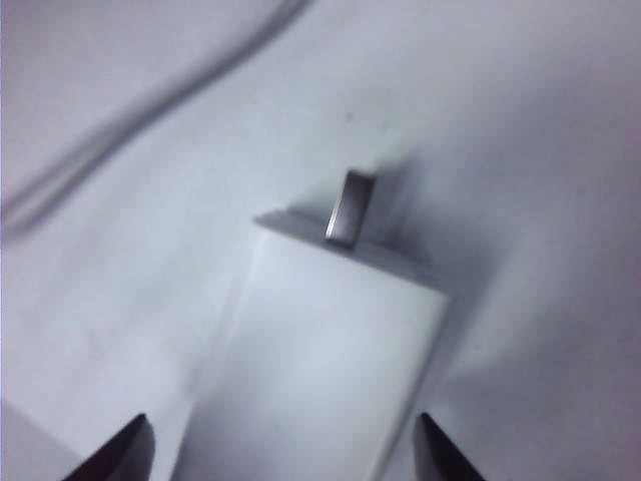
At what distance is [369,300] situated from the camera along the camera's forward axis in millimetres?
81

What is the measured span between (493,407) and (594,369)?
0.027 m

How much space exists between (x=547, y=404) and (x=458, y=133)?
7.3 cm

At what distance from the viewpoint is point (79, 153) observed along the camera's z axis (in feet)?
0.391

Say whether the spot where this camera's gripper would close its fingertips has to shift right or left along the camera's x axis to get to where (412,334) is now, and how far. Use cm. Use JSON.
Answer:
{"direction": "right", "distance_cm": 2.4}

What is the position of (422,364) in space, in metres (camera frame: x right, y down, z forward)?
(0.017, 0.023, 0.082)

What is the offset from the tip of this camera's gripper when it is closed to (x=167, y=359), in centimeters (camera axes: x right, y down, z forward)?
(-3.4, -0.4, 2.9)

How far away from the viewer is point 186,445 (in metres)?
0.088

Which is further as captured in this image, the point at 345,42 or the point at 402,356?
the point at 345,42

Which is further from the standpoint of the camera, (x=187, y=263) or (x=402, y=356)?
(x=187, y=263)

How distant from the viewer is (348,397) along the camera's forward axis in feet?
0.276

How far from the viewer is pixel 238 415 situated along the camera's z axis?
0.086 m

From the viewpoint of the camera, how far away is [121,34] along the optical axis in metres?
0.114

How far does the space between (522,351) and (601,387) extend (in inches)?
0.88

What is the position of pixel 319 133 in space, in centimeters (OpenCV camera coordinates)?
(-0.2, -2.6, 11.1)

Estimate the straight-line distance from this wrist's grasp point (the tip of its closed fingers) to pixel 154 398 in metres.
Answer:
0.050

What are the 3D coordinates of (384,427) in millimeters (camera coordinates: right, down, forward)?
(11, 35, 84)

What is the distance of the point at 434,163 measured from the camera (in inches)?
4.39

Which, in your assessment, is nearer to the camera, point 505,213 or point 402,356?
point 402,356

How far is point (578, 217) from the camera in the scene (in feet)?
0.363

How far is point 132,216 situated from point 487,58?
0.096 m

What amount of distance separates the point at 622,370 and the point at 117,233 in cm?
13.4

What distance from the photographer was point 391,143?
11.0 cm
